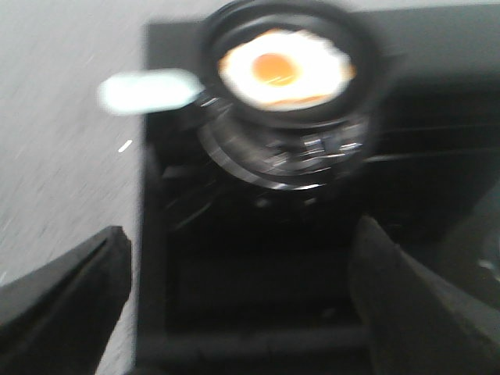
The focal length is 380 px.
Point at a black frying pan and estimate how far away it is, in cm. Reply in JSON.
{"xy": [242, 19], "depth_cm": 35.6}
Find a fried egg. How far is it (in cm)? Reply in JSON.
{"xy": [285, 70], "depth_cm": 32.9}
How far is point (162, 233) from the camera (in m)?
0.325
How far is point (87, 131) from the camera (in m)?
0.380
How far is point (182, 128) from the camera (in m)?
0.384
